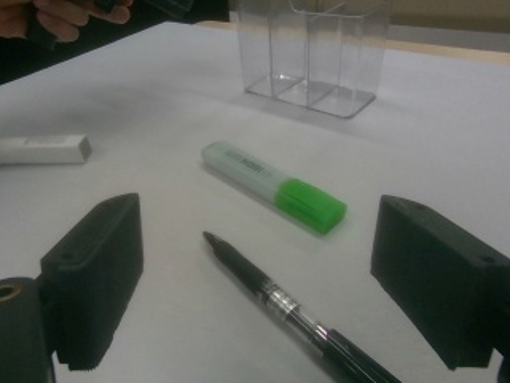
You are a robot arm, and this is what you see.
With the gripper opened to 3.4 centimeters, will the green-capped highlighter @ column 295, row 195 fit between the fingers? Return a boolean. true
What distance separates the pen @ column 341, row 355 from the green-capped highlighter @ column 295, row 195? 10.0 centimeters
